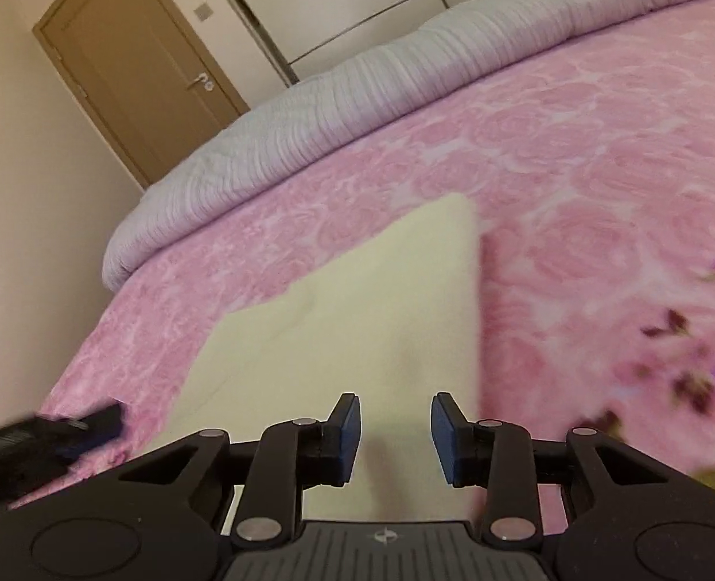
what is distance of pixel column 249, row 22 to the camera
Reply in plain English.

Estimated at 185.2cm.

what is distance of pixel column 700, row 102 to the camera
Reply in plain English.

Estimated at 34.1cm.

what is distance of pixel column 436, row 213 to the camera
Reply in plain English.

Estimated at 32.9cm.

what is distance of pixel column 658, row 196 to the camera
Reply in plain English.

Estimated at 28.1cm.

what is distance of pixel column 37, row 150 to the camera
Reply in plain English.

Estimated at 173.0cm.

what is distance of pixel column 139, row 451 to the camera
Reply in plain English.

Estimated at 41.3cm.

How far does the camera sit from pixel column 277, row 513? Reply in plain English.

It's 6.1cm away.

